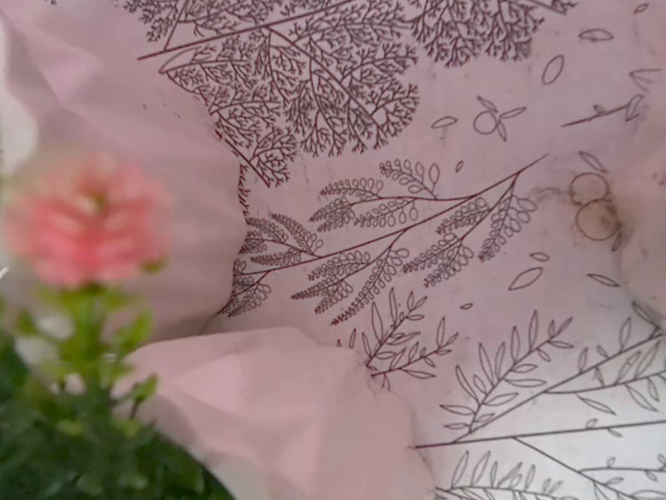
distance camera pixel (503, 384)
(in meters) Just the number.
0.153

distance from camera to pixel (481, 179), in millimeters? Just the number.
158

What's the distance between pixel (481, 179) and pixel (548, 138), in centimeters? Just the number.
1.9

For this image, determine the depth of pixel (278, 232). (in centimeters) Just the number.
17.4

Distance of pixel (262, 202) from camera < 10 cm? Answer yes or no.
no

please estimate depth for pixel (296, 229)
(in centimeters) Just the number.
17.3

